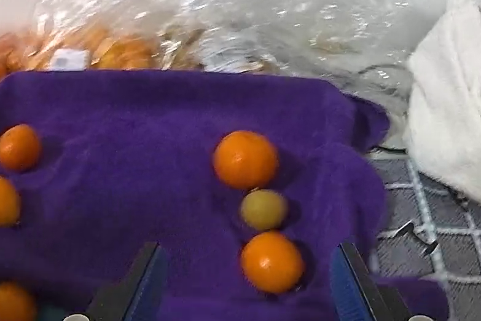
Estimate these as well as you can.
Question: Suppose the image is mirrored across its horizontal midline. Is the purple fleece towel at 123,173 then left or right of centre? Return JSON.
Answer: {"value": "left"}

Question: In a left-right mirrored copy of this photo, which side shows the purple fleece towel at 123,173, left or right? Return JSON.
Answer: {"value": "right"}

